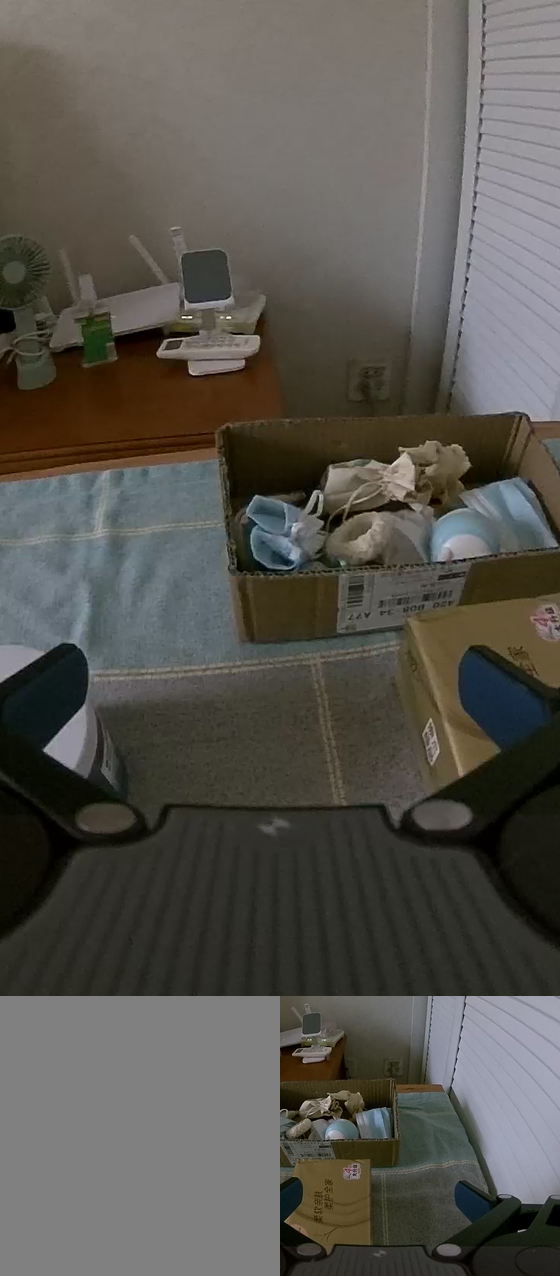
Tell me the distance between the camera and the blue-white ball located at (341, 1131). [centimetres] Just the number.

31.0

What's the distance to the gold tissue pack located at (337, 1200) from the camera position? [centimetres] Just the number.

23.7

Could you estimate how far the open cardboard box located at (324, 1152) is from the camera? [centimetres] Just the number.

31.0

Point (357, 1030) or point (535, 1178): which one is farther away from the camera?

point (357, 1030)

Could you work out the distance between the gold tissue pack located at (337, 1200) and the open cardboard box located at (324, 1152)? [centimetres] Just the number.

9.7

